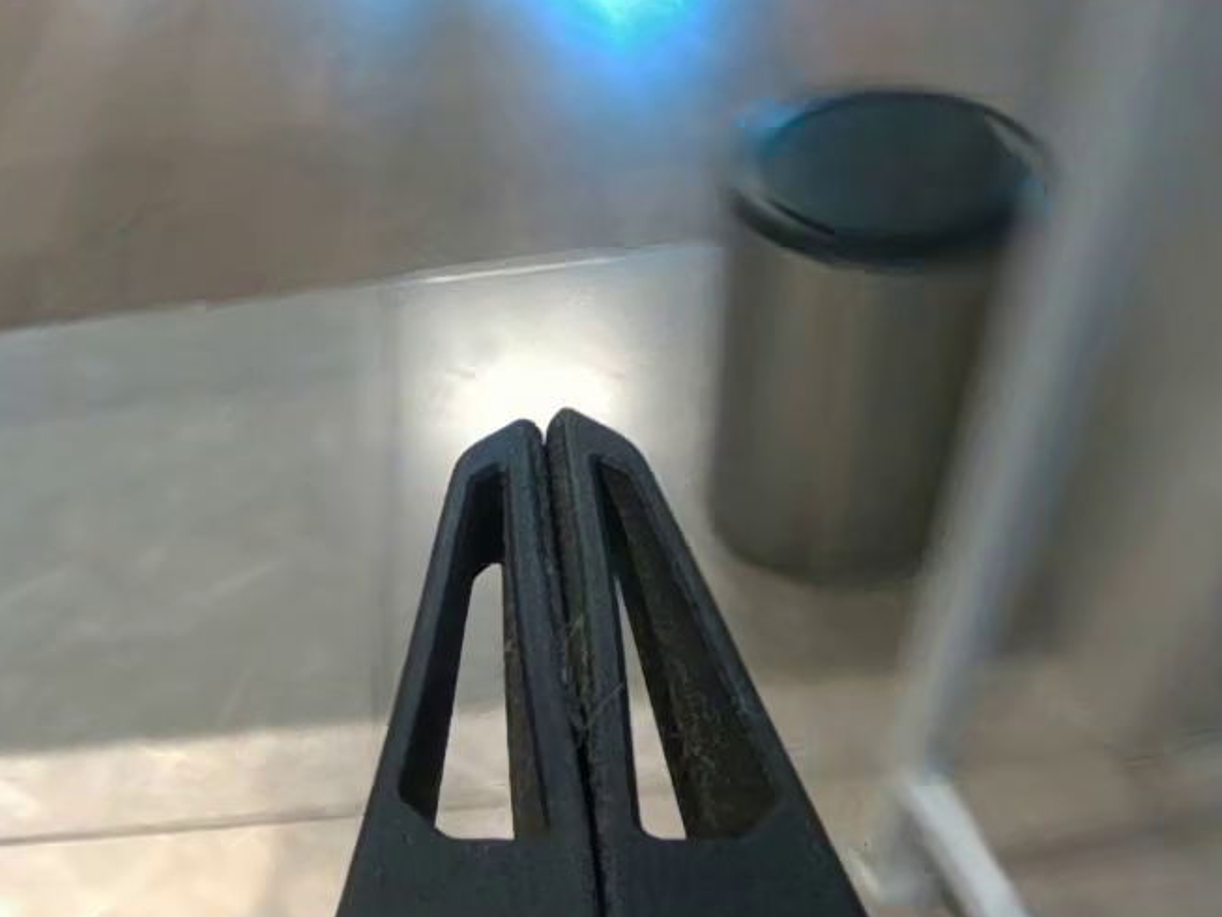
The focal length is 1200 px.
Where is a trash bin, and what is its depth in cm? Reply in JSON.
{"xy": [882, 186], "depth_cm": 76.1}
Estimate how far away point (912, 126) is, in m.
0.795
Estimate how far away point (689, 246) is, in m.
1.209
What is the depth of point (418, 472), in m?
1.046
